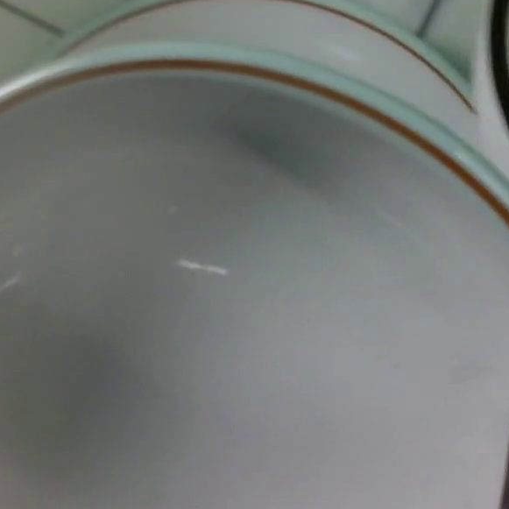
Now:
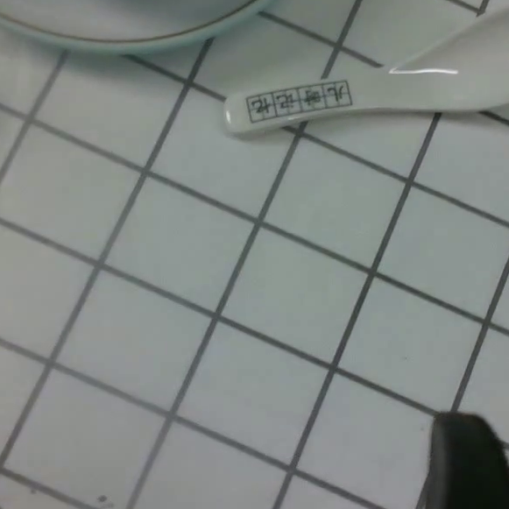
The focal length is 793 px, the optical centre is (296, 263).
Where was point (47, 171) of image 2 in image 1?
out of view
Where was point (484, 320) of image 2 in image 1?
out of view
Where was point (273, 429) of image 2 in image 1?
out of view
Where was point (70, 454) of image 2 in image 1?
out of view
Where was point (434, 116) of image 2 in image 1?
out of view
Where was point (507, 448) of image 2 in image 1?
out of view
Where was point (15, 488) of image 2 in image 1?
out of view
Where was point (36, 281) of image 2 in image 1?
out of view
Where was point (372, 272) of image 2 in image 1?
out of view
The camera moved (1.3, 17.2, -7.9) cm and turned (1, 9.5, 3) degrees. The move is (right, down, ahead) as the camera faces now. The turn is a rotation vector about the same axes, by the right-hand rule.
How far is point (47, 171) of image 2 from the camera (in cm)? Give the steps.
Match in image 1: out of view, so can't triangulate
Depth by eye ≈ 30.4 cm
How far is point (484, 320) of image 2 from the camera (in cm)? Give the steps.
Match in image 1: out of view, so can't triangulate
Depth by eye ≈ 30.8 cm
